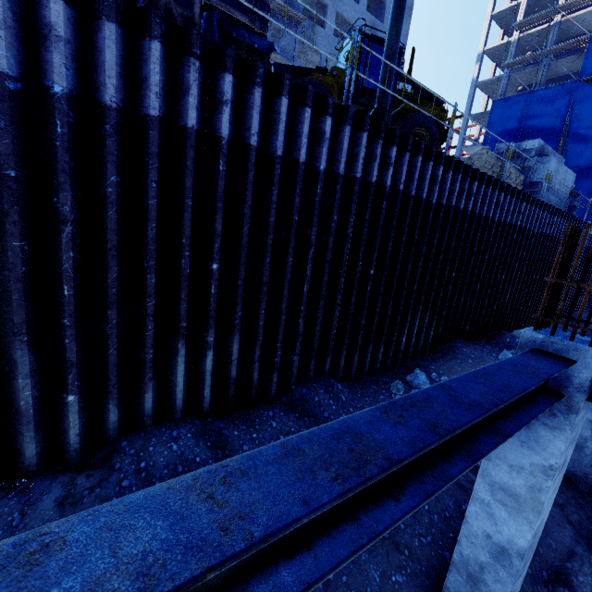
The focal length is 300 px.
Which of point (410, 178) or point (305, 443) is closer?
point (305, 443)

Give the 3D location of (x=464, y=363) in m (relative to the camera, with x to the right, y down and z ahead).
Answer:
(5.52, 2.19, 9.68)

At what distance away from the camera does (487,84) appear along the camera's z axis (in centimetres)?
3959

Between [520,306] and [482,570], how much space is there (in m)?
13.7

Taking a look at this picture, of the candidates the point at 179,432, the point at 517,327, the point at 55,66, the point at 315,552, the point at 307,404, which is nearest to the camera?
the point at 315,552

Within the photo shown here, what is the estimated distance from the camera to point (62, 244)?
380cm

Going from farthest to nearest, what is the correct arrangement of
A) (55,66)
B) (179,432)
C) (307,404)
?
(307,404), (179,432), (55,66)

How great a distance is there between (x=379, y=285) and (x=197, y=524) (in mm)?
7324

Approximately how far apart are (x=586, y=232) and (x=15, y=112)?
6068 millimetres

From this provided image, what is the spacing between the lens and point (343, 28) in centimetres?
3344

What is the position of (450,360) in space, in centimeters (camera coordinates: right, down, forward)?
(510, 213, 980)

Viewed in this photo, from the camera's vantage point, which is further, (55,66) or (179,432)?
(179,432)

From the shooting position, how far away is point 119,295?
4.36 m

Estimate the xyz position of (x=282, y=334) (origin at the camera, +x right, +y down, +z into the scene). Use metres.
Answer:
(-0.28, 0.81, 6.23)

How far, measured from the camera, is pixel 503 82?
3688cm

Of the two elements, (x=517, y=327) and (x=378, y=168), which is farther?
(x=517, y=327)

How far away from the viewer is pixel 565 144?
3091 centimetres

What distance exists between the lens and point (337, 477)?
43.0 inches

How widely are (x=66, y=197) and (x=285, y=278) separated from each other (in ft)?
11.7

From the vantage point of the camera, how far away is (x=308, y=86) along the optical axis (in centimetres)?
518

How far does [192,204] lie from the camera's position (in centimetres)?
460

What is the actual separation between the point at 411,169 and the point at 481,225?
168 inches

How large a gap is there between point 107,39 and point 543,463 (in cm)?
681
